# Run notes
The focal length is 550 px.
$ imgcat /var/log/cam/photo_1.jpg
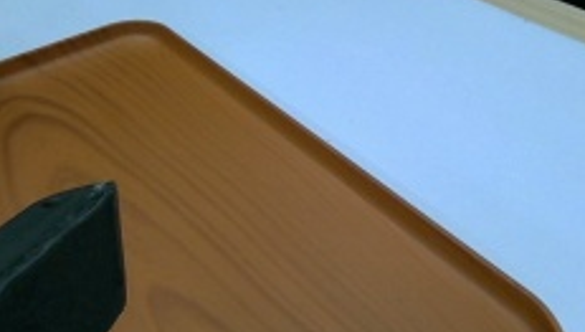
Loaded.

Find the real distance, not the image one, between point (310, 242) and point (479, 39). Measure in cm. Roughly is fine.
24cm
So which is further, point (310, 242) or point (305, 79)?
Point (305, 79)
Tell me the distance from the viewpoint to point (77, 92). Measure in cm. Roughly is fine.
38cm
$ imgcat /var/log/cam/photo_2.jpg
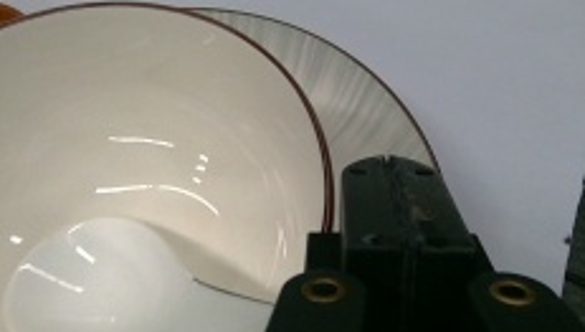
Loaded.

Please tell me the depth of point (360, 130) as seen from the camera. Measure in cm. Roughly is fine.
19cm
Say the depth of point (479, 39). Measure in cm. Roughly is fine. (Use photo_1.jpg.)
41cm
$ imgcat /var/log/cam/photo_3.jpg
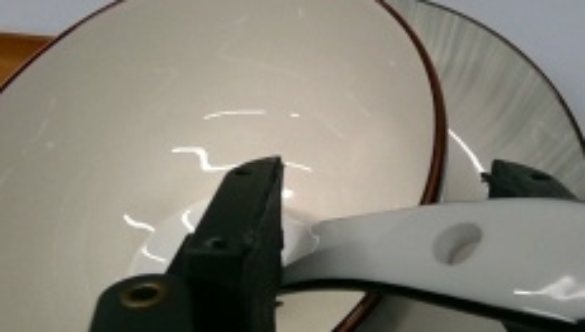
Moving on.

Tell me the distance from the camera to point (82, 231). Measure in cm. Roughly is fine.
16cm
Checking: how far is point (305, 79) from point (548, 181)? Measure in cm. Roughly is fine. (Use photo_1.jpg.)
17cm
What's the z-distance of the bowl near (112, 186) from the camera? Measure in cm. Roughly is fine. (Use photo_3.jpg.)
16cm
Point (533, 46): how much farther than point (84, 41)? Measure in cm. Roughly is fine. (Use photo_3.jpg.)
5cm
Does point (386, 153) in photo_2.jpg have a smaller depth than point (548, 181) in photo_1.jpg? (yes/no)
Yes
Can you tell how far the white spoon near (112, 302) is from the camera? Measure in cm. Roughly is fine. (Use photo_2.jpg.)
17cm
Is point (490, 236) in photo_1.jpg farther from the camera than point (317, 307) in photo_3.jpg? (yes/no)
Yes
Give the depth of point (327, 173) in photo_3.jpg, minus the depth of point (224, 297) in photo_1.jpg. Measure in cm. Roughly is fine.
-9cm
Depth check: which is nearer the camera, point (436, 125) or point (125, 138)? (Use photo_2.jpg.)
Point (125, 138)
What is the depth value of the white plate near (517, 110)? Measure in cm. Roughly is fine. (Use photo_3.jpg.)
16cm
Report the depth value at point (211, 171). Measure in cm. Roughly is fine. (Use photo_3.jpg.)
17cm
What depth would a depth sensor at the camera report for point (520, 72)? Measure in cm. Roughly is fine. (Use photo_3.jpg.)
16cm
